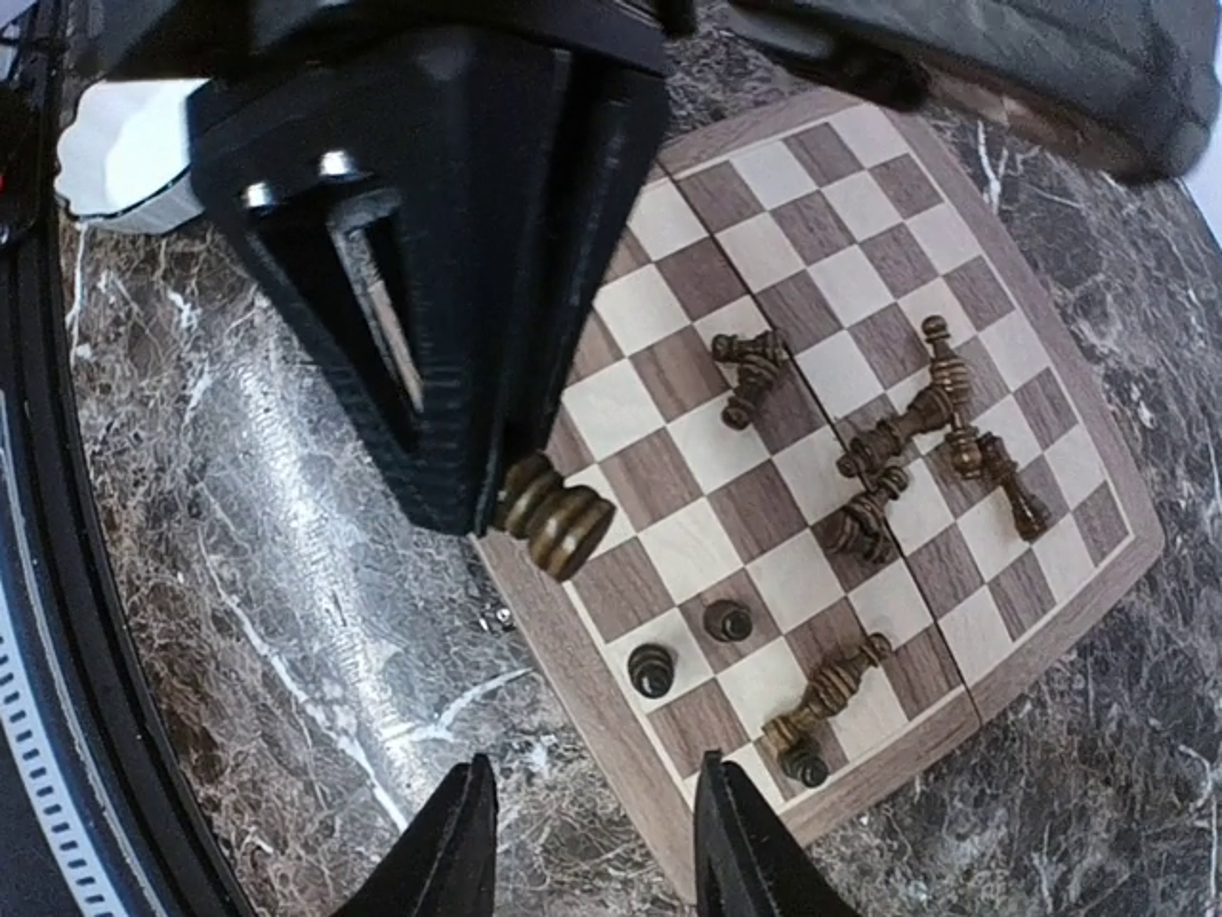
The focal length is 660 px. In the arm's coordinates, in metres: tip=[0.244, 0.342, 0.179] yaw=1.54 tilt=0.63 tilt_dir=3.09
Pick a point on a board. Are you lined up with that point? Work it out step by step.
Board: pixel (816, 218)
Going straight down, the gripper lands at: (588, 670)
Gap right in the picture ≈ 0.100 m
Gap up in the picture ≈ 0.186 m
Picture right, in the arm's axes = (cos(yaw), sin(yaw)) = (cos(1.54), sin(1.54)) = (0.031, 1.000)
Picture up, in the arm's axes = (-sin(yaw), cos(yaw)) = (-1.000, 0.031)
Move = gap right × picture right + gap up × picture up = 0.100 × (0.031, 1.000) + 0.186 × (-1.000, 0.031) = (-0.183, 0.106) m
New position = tip + move = (0.244, 0.342) + (-0.183, 0.106) = (0.061, 0.448) m
Distance to move = √((-0.183)² + 0.106²) = 0.211 m
Lined up (within 0.02 m)? 0.211 ≥ 0.02, so no
